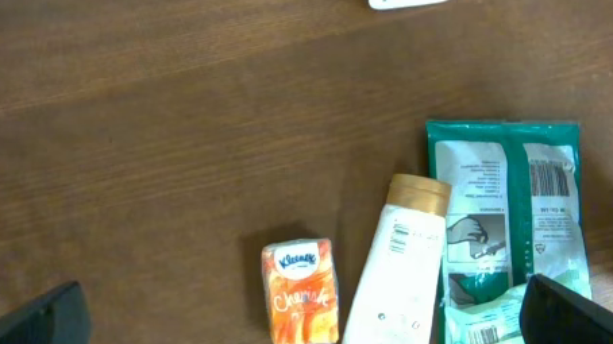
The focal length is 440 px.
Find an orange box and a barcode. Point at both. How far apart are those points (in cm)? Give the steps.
Orange box: pixel (299, 274), depth ≈ 33.6 cm
Barcode: pixel (544, 170), depth ≈ 37.7 cm
Gap across the image ≈ 22.5 cm
Depth gap = 37.7 − 33.6 = 4.1 cm
Total distance = √(gap across the image² + depth gap²) = √(22.5² + 4.1²) = 22.9 cm
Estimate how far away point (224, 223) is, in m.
0.36
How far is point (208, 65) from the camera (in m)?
0.39
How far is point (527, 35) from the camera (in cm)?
42.1
